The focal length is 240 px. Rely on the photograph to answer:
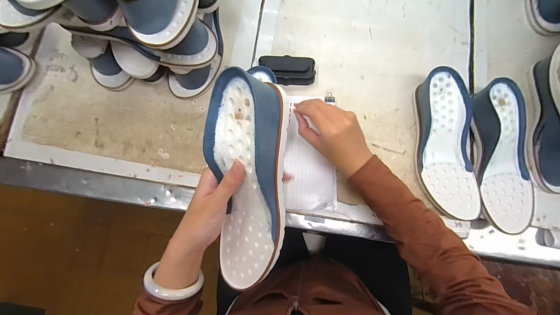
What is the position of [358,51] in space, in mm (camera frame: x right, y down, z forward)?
(158, -212, 476)

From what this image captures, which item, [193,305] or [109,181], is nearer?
[193,305]

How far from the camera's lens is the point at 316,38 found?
1.591 ft

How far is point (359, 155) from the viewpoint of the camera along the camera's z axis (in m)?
0.345

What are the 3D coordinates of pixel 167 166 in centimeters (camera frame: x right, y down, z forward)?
(-20.9, 1.6, 44.1)

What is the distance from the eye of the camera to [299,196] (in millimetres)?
417

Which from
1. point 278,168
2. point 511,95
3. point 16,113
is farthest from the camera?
point 16,113

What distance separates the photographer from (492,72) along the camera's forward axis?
1.545 feet

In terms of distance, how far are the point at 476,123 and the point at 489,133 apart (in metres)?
0.032

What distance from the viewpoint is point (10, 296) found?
3.843 ft

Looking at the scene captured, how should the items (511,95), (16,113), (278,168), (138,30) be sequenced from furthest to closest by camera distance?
(16,113) → (511,95) → (138,30) → (278,168)

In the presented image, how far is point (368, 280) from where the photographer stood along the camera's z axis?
0.544 meters

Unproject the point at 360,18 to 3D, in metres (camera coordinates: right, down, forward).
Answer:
(0.166, -0.285, 0.488)

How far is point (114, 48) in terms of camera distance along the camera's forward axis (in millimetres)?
402

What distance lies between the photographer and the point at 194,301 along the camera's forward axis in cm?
31.6

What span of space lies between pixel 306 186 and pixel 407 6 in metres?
0.434

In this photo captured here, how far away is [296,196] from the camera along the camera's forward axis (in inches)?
16.39

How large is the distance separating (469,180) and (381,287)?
0.294m

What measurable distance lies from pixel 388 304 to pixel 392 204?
1.039 feet

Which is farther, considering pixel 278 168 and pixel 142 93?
pixel 142 93

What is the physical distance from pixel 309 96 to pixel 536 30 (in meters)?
0.485

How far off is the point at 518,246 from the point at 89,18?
768mm
